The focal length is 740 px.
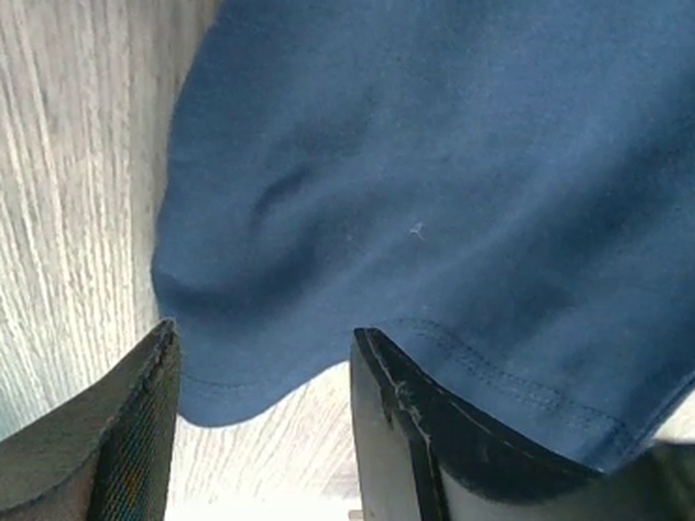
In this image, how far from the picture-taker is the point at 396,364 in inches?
4.58

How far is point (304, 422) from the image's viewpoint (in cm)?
32.1

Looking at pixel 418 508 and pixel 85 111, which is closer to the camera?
pixel 418 508

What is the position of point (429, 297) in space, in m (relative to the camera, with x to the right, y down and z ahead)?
(0.023, 0.010, 0.213)

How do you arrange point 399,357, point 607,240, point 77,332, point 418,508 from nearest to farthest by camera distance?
point 418,508
point 399,357
point 607,240
point 77,332

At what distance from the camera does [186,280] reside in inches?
7.12

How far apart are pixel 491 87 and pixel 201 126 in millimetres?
56

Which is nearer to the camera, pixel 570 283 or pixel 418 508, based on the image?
pixel 418 508

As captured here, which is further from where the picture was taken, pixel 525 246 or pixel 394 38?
pixel 525 246

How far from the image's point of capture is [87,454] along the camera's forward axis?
0.079m

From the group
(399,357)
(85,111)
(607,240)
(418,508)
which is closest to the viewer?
(418,508)

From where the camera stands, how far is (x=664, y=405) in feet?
0.651

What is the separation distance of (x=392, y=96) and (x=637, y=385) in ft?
0.365

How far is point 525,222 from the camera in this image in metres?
0.183

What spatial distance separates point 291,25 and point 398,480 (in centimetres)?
7.6

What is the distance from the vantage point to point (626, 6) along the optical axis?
0.133 meters

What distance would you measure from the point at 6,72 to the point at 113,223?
0.054m

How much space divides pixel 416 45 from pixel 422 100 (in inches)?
0.51

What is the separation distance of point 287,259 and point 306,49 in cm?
6.4

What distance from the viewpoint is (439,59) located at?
0.445 ft

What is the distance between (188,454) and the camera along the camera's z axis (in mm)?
341

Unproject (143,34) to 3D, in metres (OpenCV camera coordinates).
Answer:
(-0.038, -0.042, 0.132)

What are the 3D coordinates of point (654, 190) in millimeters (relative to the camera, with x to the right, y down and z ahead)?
(67, -16, 167)
